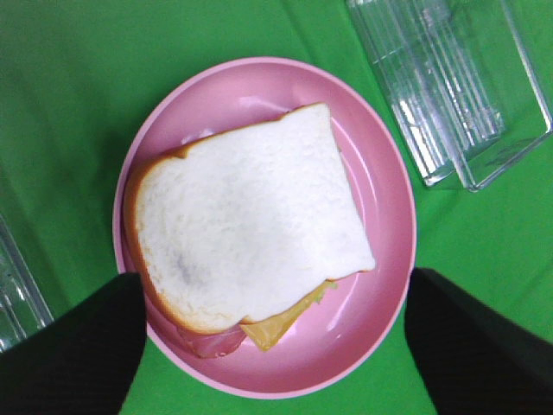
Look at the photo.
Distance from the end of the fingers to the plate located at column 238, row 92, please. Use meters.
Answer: 0.183m
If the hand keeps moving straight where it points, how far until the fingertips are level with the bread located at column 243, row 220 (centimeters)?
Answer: 10.5cm
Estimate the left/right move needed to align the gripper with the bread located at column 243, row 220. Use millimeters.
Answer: 15mm to the left
